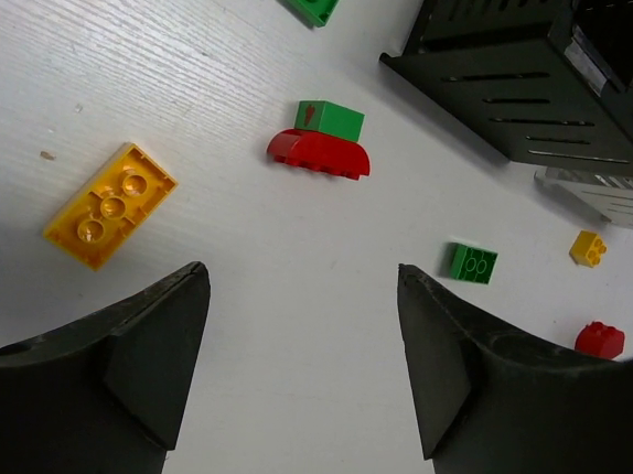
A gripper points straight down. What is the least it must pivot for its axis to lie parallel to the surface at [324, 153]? 89 deg
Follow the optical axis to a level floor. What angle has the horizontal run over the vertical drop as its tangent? 35 deg
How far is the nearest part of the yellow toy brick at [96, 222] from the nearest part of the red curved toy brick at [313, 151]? 62 millimeters
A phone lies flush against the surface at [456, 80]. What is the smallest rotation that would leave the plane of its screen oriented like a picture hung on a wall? 1 deg
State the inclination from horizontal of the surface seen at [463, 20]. 88 deg
